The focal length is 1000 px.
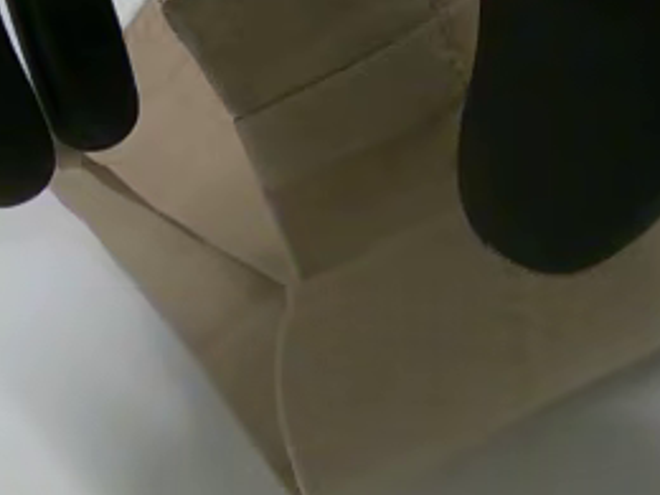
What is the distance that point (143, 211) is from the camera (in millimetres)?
262

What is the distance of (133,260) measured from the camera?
0.252 m

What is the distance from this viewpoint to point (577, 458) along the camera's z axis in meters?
0.162

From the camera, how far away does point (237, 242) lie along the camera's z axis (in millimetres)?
232

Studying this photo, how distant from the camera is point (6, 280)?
28.6 cm

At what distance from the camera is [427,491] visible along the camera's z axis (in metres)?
0.172

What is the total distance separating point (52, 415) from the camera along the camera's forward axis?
0.234 m

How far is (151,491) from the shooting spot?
20.1cm
